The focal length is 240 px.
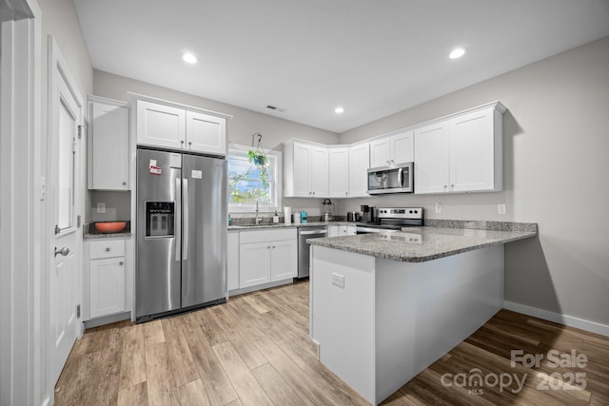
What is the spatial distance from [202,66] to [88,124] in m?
1.31

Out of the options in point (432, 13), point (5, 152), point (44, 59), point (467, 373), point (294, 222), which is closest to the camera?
point (5, 152)

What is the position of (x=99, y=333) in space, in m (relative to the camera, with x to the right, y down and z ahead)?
(-1.90, 1.21, 2.26)

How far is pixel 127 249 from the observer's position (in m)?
2.48

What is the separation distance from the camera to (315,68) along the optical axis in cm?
283

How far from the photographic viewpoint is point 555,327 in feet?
7.84

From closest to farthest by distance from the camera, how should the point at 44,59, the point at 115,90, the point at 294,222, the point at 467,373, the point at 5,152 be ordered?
the point at 5,152, the point at 44,59, the point at 467,373, the point at 115,90, the point at 294,222

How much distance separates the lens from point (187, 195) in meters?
2.75

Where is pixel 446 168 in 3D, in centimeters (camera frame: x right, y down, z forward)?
(181, -44, 310)

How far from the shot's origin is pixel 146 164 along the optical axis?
2.53m

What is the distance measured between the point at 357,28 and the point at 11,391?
3222mm

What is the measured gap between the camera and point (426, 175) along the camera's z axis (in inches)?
131

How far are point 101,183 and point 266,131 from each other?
2.42m

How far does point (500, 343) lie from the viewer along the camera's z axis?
208 centimetres

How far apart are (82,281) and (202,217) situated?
1183 mm

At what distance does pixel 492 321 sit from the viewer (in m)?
2.51

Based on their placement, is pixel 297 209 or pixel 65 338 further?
pixel 297 209

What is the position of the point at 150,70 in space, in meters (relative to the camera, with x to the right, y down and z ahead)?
(-1.81, -1.55, 2.86)

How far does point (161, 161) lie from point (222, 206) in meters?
0.82

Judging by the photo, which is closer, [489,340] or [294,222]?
[489,340]

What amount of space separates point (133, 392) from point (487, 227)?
368cm

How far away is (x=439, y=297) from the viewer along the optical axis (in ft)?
5.93

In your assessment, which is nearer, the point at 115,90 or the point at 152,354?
the point at 152,354
